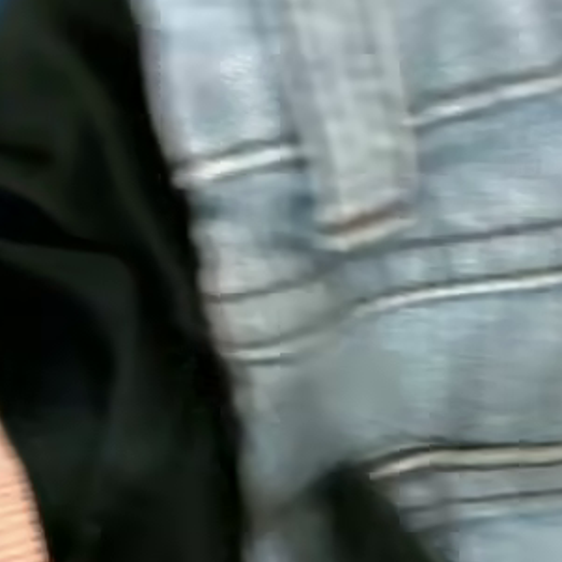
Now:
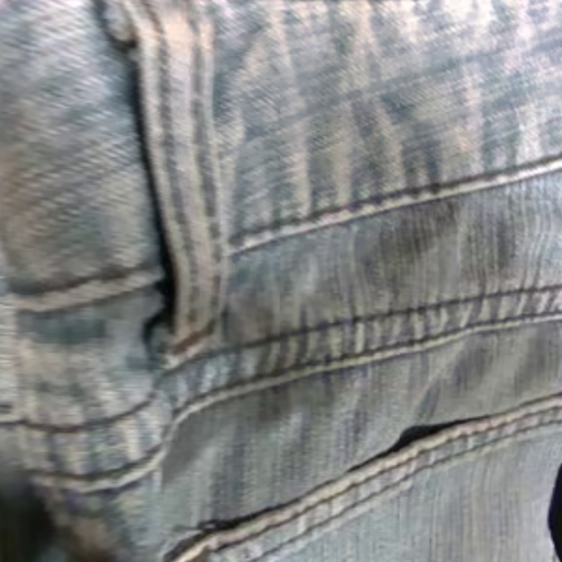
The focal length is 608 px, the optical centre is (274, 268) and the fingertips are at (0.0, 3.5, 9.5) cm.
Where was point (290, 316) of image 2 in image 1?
[537, 203]
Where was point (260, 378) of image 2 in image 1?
[495, 278]
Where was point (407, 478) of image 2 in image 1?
out of view
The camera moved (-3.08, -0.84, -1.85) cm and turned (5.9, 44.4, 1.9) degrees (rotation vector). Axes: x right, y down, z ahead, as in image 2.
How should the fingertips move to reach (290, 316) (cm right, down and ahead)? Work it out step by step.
Match in image 1: (537, 203)
Lens distortion: small
Corrected for the turn = (537, 203) rotated by (-5.9, -44.4, -1.9) degrees = (39, 269)
Disparity in x = 39 - 290 = -251 px
Pixels from centre = 39 - 274 = -235 px
Depth = (focal length * move right - pixels from centre * move ahead) / disparity = (608 * (-3.08) - (-235) * (-1.85)) / (-251) = (-1872.64 - 434.75) / (-251) = -2307.39 / (-251) = 9.2 cm
Right of the camera = (x - centre x) * depth / focal length = (290 - 274) * 9.2 / 608 = 0.2 cm
Down from the camera = (y - centre y) * depth / focal length = (316 - 268) * 9.2 / 608 = 0.7 cm
From the fingertips = (right, down, depth) - fingertips = (0.2, 0.7, 9.2) - (0.0, 3.5, 9.5) = (0.2, -2.8, -0.3) cm
Between the fingers? no
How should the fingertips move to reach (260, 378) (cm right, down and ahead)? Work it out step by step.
Match in image 1: (495, 278)
Lens distortion: small
Corrected for the turn = (495, 278) rotated by (-5.9, -44.4, -1.9) degrees = (-1, 346)
Disparity in x = -1 - 260 = -261 px
Pixels from centre = -1 - 274 = -275 px
Depth = (focal length * move right - pixels from centre * move ahead) / disparity = (608 * (-3.08) - (-275) * (-1.85)) / (-261) = (-1872.64 - 508.75) / (-261) = -2381.39 / (-261) = 9.1 cm
Right of the camera = (x - centre x) * depth / focal length = (260 - 274) * 9.1 / 608 = -0.2 cm
Down from the camera = (y - centre y) * depth / focal length = (378 - 268) * 9.1 / 608 = 1.6 cm
From the fingertips = (right, down, depth) - fingertips = (-0.2, 1.6, 9.1) - (0.0, 3.5, 9.5) = (-0.2, -1.9, -0.4) cm
Between the fingers? no
